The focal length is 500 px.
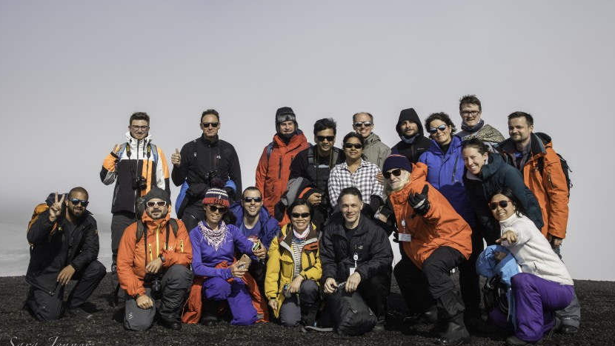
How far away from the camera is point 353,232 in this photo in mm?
5973

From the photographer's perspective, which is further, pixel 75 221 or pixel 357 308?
pixel 75 221

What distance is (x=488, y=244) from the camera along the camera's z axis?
603cm

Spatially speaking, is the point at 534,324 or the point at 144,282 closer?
the point at 534,324

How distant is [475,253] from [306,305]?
218 cm

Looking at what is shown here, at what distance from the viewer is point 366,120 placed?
7301 millimetres

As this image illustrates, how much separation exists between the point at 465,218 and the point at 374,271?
52.6 inches

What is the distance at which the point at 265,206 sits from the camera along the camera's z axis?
7.70 meters

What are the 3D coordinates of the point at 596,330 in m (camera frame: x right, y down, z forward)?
(3.39, 1.84, 5.87)

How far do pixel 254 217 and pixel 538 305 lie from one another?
3616mm

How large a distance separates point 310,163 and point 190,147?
197 cm

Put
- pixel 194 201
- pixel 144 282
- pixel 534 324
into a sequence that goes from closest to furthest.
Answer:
1. pixel 534 324
2. pixel 144 282
3. pixel 194 201

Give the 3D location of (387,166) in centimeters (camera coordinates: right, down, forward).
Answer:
(92, -8, 574)

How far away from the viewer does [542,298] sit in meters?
5.02

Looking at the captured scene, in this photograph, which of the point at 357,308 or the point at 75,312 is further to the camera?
the point at 75,312

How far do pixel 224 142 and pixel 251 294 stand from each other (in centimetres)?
254

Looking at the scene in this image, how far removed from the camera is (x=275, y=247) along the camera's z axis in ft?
20.6

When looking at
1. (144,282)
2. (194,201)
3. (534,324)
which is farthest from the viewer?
(194,201)

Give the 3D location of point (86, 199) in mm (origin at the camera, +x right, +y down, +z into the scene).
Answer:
(-2990, 361, 6729)

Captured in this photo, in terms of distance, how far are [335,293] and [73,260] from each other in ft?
11.8

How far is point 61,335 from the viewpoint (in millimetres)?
5542

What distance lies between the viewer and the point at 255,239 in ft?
21.8

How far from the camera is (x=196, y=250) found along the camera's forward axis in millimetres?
6371
